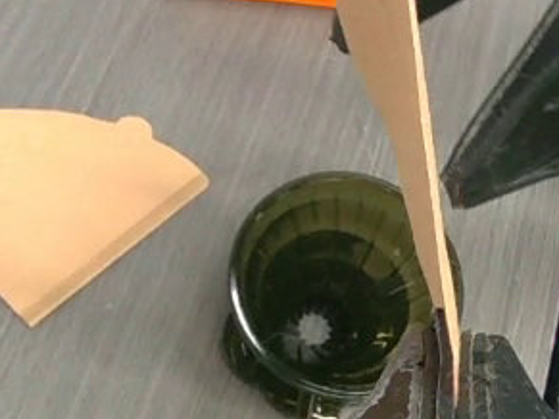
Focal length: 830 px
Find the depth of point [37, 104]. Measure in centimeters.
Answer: Approximately 47.2 cm.
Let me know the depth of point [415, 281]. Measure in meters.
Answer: 0.400 m, roughly.
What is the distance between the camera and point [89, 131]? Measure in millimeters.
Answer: Looks like 470 mm.
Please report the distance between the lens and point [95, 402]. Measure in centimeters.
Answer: Estimated at 41.6 cm.
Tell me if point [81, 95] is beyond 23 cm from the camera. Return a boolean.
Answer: true
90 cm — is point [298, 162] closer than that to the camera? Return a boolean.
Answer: true
